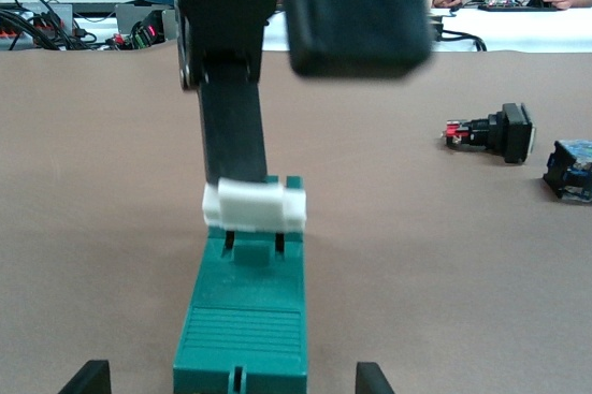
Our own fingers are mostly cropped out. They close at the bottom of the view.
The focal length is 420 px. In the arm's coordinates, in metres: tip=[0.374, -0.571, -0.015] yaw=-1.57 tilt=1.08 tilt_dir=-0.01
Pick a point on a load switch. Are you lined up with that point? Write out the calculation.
Load switch: pixel (240, 330)
Where the gripper would land if lowered vertically: (233, 385)
Offset right in the picture: about 0.004 m
Offset up in the picture: about -0.004 m
Picture right, in the arm's axes = (cos(yaw), sin(yaw)) = (cos(-1.57), sin(-1.57)) = (0.001, -1.000)
Picture up, in the arm's axes = (-sin(yaw), cos(yaw)) = (1.000, 0.001)
Move = offset right * picture right + offset up * picture up = 0.004 * (0.001, -1.000) + (-0.004) * (1.000, 0.001) = (-0.004, -0.004) m
Target = tip + move = (0.374, -0.571) + (-0.004, -0.004) = (0.370, -0.575) m
Distance to move = sqrt((-0.004)^2 + (-0.004)^2) = 0.006 m
Lined up (within 0.02 m)? 0.006 < 0.02, so yes
